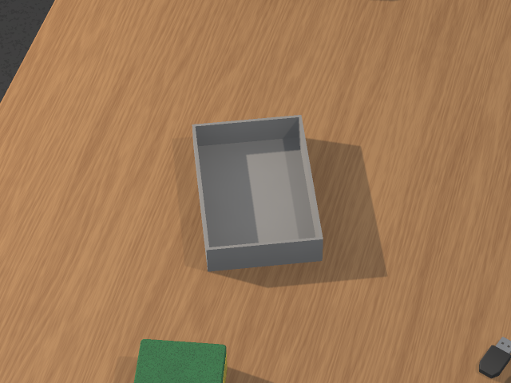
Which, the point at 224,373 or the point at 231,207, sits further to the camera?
the point at 231,207

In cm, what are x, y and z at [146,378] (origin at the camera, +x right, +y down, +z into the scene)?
(-8.2, 14.0, 116.2)

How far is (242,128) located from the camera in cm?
133.3

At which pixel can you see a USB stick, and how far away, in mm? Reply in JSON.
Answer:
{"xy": [496, 358], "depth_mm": 1198}

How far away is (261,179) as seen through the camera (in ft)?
4.33

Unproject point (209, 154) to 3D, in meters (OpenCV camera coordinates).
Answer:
(-0.040, -0.032, 1.338)

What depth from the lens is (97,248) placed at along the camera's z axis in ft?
4.19

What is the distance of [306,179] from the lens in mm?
1315

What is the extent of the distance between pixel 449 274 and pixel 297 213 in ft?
0.45

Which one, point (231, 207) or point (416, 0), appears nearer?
point (231, 207)

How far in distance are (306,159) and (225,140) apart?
3.27 inches

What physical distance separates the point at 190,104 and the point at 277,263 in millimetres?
193

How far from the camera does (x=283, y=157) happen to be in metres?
1.33

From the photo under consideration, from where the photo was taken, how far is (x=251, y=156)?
133.6 centimetres

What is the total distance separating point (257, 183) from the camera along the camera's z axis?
131.7 centimetres

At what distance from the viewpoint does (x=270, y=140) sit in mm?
1348

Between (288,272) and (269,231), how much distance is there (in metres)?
0.04

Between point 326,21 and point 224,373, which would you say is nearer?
point 224,373
